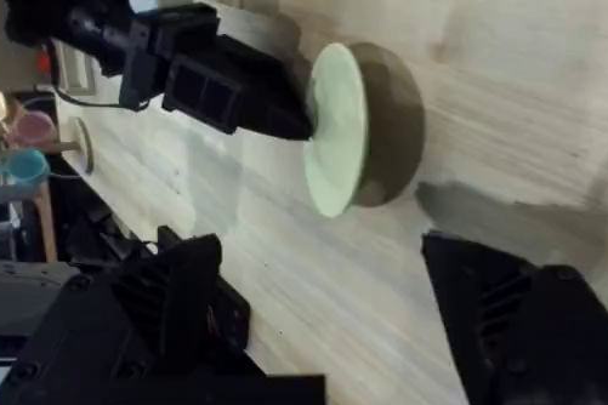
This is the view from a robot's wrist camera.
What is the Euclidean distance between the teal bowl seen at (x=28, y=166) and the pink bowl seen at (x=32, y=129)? Just about 77 mm.
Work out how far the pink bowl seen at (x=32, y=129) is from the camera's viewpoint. Its depth is about 747 mm.
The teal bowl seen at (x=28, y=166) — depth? Maybe 713 mm.
